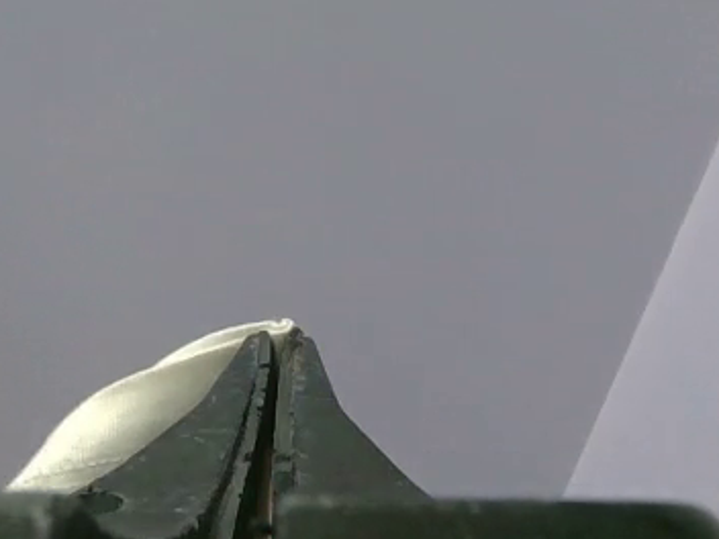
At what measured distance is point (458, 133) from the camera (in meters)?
0.733

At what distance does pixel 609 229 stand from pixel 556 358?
0.439 feet

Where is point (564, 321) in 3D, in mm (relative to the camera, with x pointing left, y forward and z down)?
(-194, 781, 49)

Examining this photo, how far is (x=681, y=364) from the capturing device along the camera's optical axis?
709 millimetres

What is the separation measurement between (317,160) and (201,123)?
0.113 meters

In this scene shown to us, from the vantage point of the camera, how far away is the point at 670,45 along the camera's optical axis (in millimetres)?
709

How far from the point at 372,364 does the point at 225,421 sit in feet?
2.305

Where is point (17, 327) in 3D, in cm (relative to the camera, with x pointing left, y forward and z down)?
(35.0, 80.0, 6.0)

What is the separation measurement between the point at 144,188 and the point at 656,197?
475 millimetres

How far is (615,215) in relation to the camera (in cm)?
75.2

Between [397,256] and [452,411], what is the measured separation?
0.169 m

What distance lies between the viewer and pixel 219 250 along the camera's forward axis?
768mm

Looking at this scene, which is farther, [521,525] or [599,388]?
[599,388]

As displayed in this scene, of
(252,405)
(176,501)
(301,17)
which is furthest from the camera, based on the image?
(301,17)

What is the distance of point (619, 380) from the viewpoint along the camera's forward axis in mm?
796

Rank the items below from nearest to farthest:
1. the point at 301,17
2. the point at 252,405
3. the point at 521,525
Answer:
the point at 521,525 < the point at 252,405 < the point at 301,17

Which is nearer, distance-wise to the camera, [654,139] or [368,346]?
[654,139]

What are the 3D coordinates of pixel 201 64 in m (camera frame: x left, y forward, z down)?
(0.145, 0.721, -0.187)

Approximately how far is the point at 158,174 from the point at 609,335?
1.496 feet

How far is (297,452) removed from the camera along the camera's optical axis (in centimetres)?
8.9

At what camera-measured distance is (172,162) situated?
74.5 cm

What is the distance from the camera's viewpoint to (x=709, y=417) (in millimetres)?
645

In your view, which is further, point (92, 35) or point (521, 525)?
point (92, 35)
